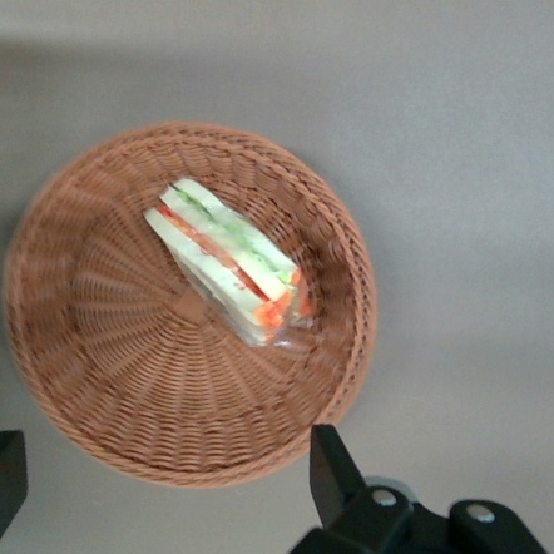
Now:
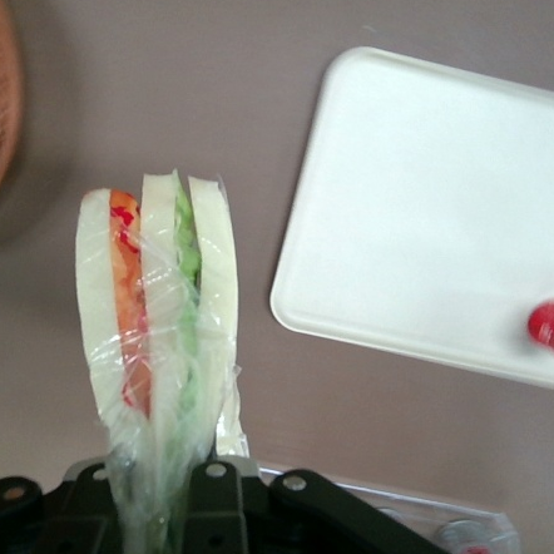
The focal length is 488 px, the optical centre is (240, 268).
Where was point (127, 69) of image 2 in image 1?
[449, 254]
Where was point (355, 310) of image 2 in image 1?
out of view
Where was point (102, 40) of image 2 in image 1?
[424, 230]
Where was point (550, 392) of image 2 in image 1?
out of view
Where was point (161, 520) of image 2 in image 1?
moved
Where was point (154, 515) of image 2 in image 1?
moved
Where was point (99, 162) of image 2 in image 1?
[419, 347]
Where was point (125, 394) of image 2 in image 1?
moved
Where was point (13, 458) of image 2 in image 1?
out of view
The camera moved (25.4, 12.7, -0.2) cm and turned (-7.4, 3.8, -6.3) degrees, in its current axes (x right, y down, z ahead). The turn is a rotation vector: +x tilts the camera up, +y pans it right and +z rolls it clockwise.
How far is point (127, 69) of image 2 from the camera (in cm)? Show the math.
In image 1: (449, 254)
Lens distortion: small
Without the rotation = (449, 254) rotated by (7.4, -3.8, 6.3) degrees = (417, 213)
Disparity in x = 417 - 127 = 290 px
Pixels from centre = 417 - 240 = 177 px
Depth = (focal length · move right - pixels from centre · move ahead) / disparity = (488 · 25.4 - 177 · (-0.2)) / 290 = (12395.2 - (-35.4)) / 290 = 12430.6 / 290 = 42.9 cm
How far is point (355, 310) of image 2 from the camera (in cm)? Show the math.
In image 1: out of view, so can't triangulate
Depth by eye ≈ 48.8 cm
